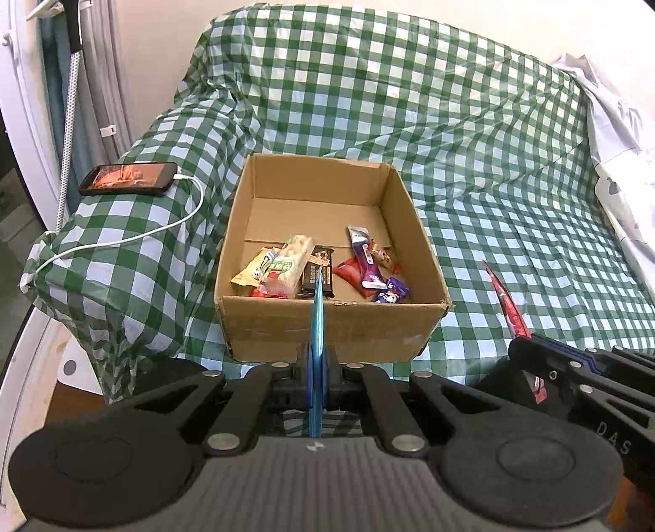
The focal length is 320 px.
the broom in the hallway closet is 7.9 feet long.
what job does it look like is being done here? maybe packing snacks into a box
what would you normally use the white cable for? charging a phone
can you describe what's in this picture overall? an open cardboard box with a few wrapped snacks sits on a surface draped in green and white checked cloth. a phone with a white cable plugged in lies to the left, and a red packet is off to the right. dark gripper parts fill the bottom of the view.
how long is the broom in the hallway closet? the broom is 7.9 feet long.
The surface at column 364, row 310 is less than 20 cm from camera, true? Reply YES or NO. NO
Could you check which is nearer to the camera, the surface at column 401, row 223 or the surface at column 162, row 378? surface at column 162, row 378
Can you tell how far the phone near column 129, row 178 is from the camera? Report lengths in cm. Leave out the unit. 39.7
